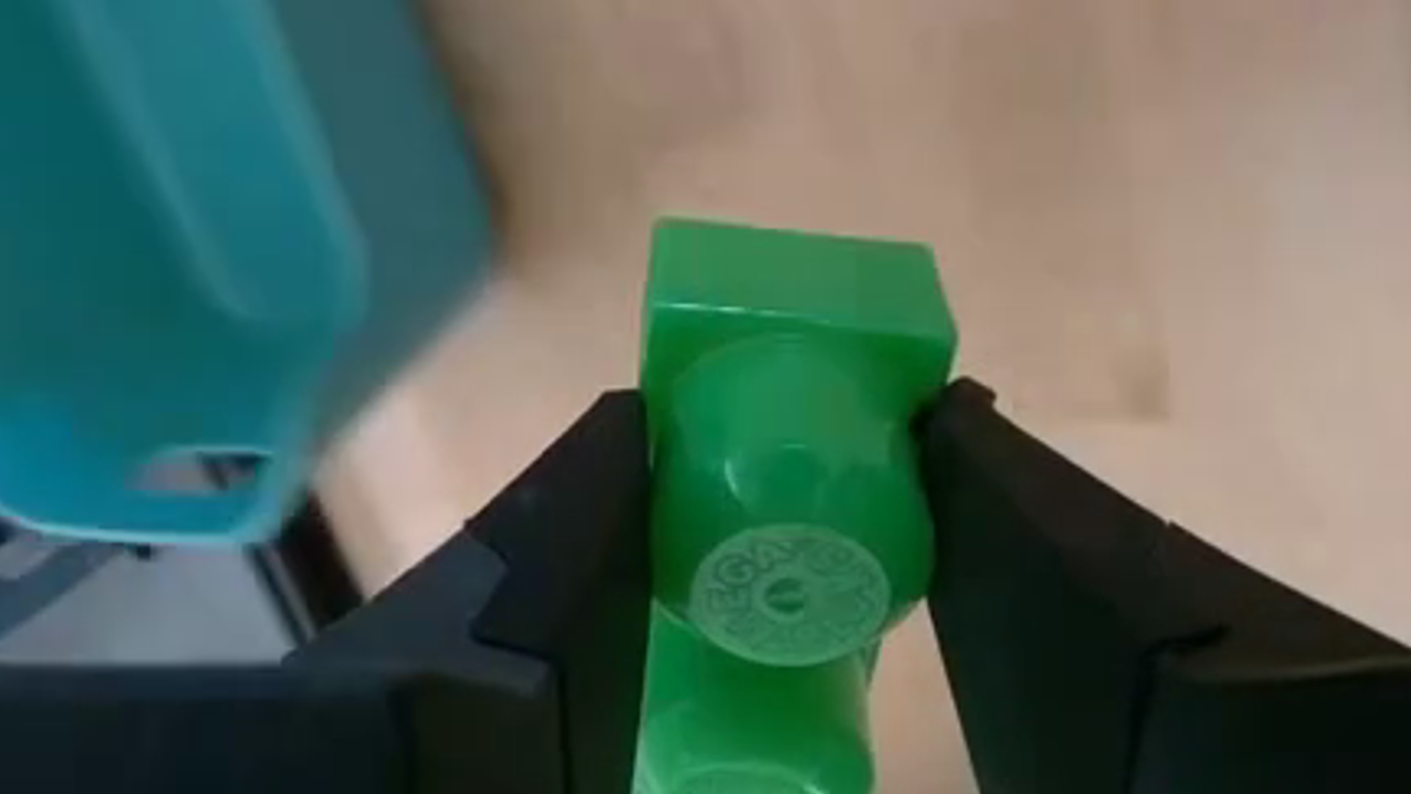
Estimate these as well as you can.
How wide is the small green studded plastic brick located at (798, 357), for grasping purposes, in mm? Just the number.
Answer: 22
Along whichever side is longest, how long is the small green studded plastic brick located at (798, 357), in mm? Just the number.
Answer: 40
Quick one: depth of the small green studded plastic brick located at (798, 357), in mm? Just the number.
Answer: 93
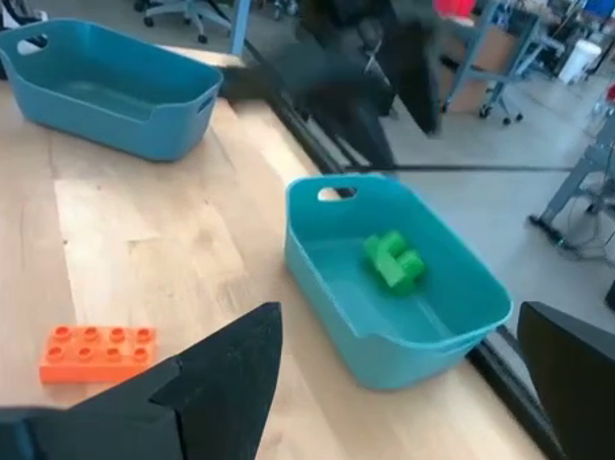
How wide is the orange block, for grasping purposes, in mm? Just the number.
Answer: 34
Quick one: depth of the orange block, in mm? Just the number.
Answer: 274
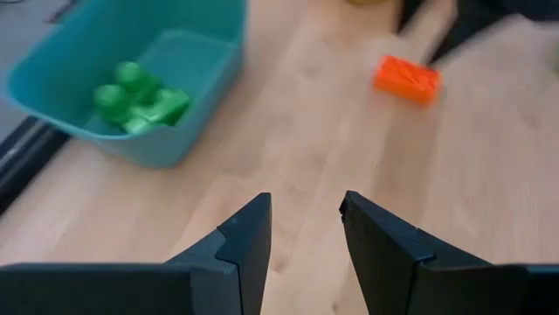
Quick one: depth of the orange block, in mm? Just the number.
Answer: 289
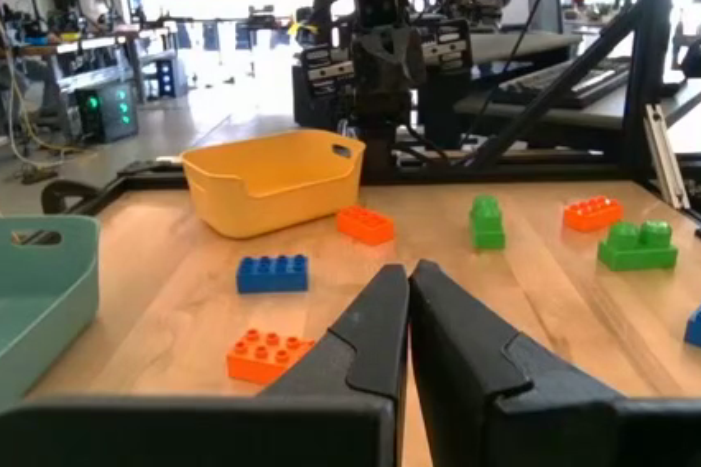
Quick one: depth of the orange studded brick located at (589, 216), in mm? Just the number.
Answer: 586
